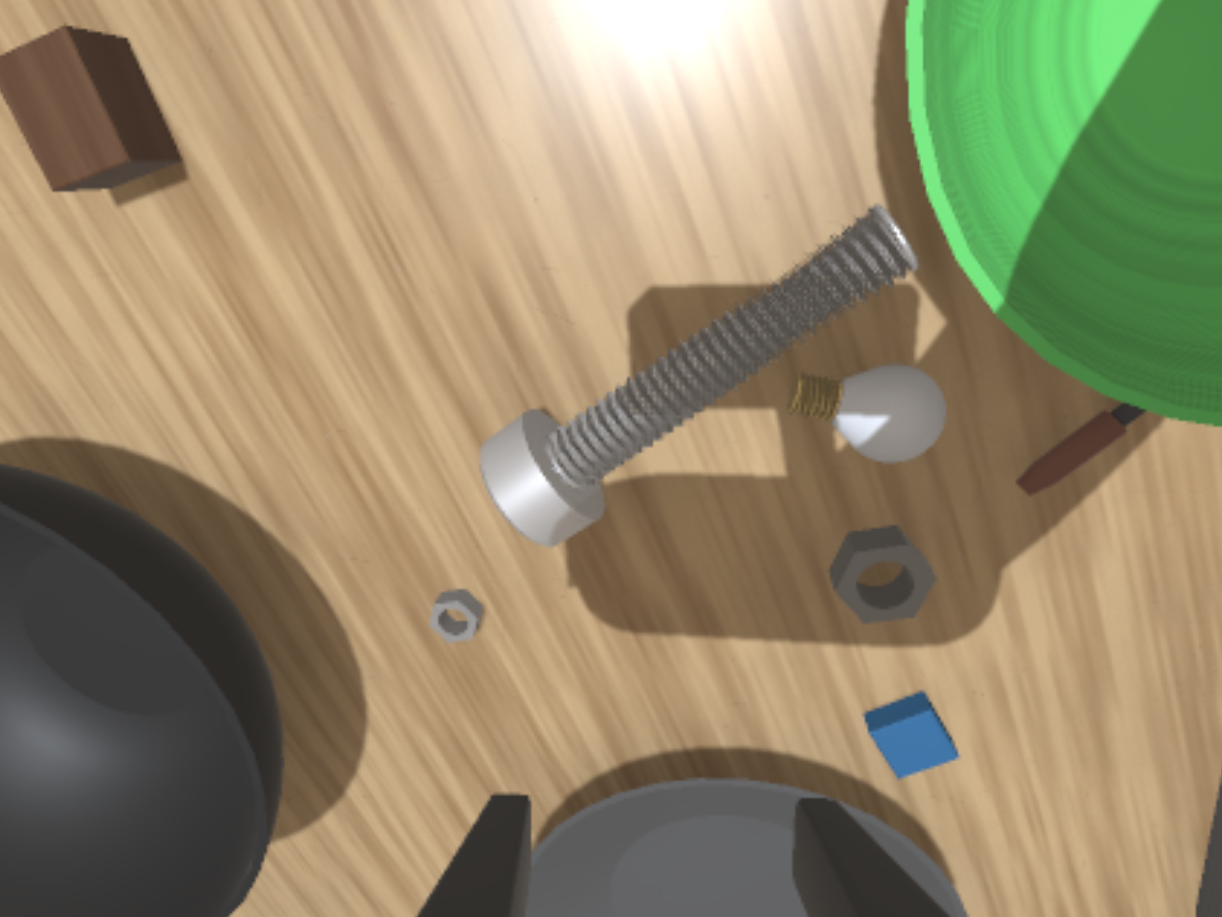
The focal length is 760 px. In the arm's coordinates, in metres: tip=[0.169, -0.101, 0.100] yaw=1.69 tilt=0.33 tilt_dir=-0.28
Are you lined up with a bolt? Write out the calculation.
Bolt: at (666, 396)
Going straight down, the gripper lands at: (686, 453)
Error right in the image ≈ -0.006 m
Error up in the image ≈ 0.026 m
Image right, in the arm's axes = (cos(yaw), sin(yaw)) = (cos(1.69), sin(1.69)) = (-0.119, 0.993)
Image up, in the arm's axes = (-sin(yaw), cos(yaw)) = (-0.993, -0.119)
Move = error right · image right + error up · image up = -0.006 · (-0.119, 0.993) + 0.026 · (-0.993, -0.119) = (-0.025, -0.009) m
Goal = tip + move = (0.169, -0.101) + (-0.025, -0.009) = (0.144, -0.110) m
Distance to move = √((-0.025)² + (-0.009)²) = 0.027 m
Lined up (within 0.02 m)? 0.027 ≥ 0.02, so no
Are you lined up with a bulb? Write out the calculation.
Bulb: at (875, 410)
Going straight down, the gripper lands at: (686, 453)
Error right in the image ≈ 0.049 m
Error up in the image ≈ 0.023 m
Image right, in the arm's axes = (cos(yaw), sin(yaw)) = (cos(1.69), sin(1.69)) = (-0.119, 0.993)
Image up, in the arm's axes = (-sin(yaw), cos(yaw)) = (-0.993, -0.119)
Move = error right · image right + error up · image up = 0.049 · (-0.119, 0.993) + 0.023 · (-0.993, -0.119) = (-0.029, 0.046) m
Goal = tip + move = (0.169, -0.101) + (-0.029, 0.046) = (0.140, -0.055) m
Distance to move = √((-0.029)² + 0.046²) = 0.054 m
Lined up (within 0.02 m)? 0.054 ≥ 0.02, so no
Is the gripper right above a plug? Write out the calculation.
Plug: at (1078, 448)
Going straight down, the gripper lands at: (686, 453)
Error right in the image ≈ 0.108 m
Error up in the image ≈ 0.010 m
Image right, in the arm's axes = (cos(yaw), sin(yaw)) = (cos(1.69), sin(1.69)) = (-0.119, 0.993)
Image up, in the arm's axes = (-sin(yaw), cos(yaw)) = (-0.993, -0.119)
Move = error right · image right + error up · image up = 0.108 · (-0.119, 0.993) + 0.010 · (-0.993, -0.119) = (-0.023, 0.106) m
Goal = tip + move = (0.169, -0.101) + (-0.023, 0.106) = (0.146, 0.005) m
Distance to move = √((-0.023)² + 0.106²) = 0.108 m
Lined up (within 0.02 m)? 0.108 ≥ 0.02, so no
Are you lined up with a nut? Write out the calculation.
Nut: at (892, 593)
Going straight down, the gripper lands at: (686, 453)
Error right in the image ≈ 0.068 m
Error up in the image ≈ -0.041 m
Image right, in the arm's axes = (cos(yaw), sin(yaw)) = (cos(1.69), sin(1.69)) = (-0.119, 0.993)
Image up, in the arm's axes = (-sin(yaw), cos(yaw)) = (-0.993, -0.119)
Move = error right · image right + error up · image up = 0.068 · (-0.119, 0.993) + (-0.041) · (-0.993, -0.119) = (0.033, 0.072) m
Goal = tip + move = (0.169, -0.101) + (0.033, 0.072) = (0.202, -0.029) m
Distance to move = √(0.033² + 0.072²) = 0.079 m
Lined up (within 0.02 m)? 0.079 ≥ 0.02, so no
